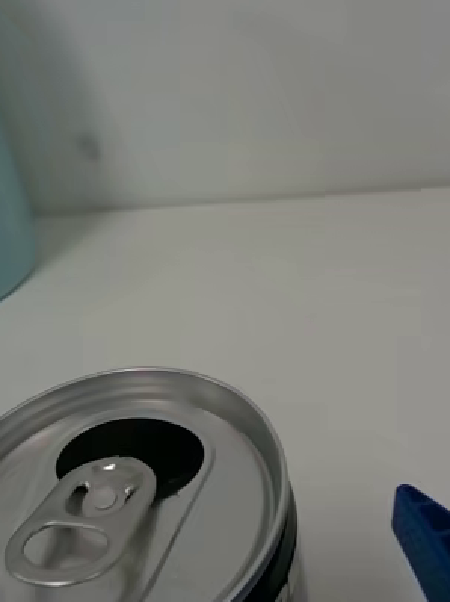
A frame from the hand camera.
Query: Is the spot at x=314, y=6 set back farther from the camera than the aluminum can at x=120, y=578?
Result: yep
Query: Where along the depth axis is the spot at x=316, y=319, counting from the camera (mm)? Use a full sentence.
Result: The spot at x=316, y=319 lies at roughly 289 mm from the camera.
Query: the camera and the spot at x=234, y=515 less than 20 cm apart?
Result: yep
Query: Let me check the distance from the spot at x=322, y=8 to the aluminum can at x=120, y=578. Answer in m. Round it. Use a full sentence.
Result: distance from the spot at x=322, y=8 to the aluminum can at x=120, y=578 is roughly 0.36 m
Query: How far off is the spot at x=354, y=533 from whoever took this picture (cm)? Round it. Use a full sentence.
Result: Along the camera's viewing axis, the spot at x=354, y=533 is 19 cm out.
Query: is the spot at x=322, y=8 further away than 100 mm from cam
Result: yep
